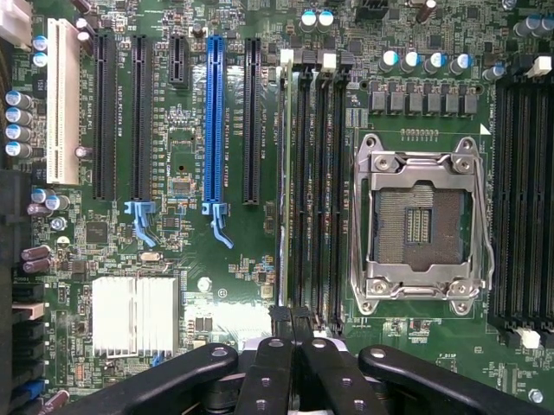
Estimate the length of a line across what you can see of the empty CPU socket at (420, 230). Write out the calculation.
True size ≈ 8.3 cm
Opposite edges: (420, 298), (421, 152)
Size in the image = √((421 − 420)² + (298 − 152)²) = 146 px
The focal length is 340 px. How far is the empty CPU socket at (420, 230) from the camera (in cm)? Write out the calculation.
Depth = focal length × true size ÷ size in the image = 340 × 8.3 ÷ 146 = 19.3 cm
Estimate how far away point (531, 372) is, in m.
0.202
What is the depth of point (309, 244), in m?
0.195
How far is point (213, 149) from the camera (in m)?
0.190
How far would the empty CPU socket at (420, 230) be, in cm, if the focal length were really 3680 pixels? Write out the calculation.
Depth = focal length × true size ÷ size in the image = 3680 × 8.3 ÷ 146 = 209.2 cm
